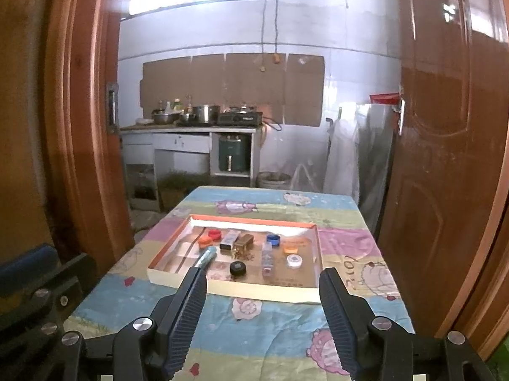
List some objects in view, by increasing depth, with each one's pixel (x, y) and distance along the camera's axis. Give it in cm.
- black bottle cap: [237, 268], 45.1 cm
- white bottle cap: [293, 261], 47.7 cm
- clear plastic bottle: [267, 255], 47.8 cm
- black gas stove: [253, 118], 179.3 cm
- metal cooking pot: [186, 117], 188.2 cm
- metal cooking pot: [205, 114], 191.3 cm
- metal cooking pot: [159, 117], 195.5 cm

